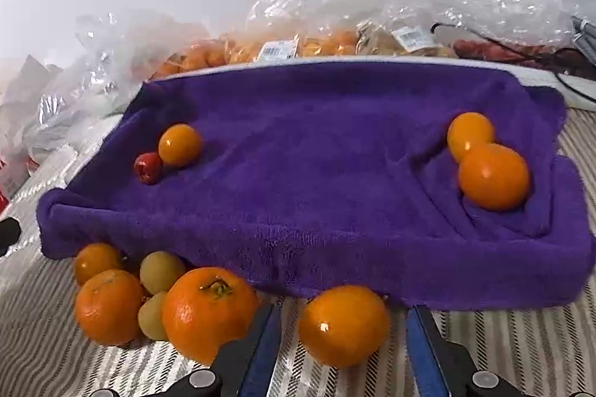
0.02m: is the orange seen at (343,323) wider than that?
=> Yes
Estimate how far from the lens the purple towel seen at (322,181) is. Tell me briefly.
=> The camera is 0.219m from the purple towel seen at (322,181).
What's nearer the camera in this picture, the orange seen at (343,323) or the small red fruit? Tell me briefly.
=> The orange.
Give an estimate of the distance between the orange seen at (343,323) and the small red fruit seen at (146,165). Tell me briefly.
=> About 0.202m apart.
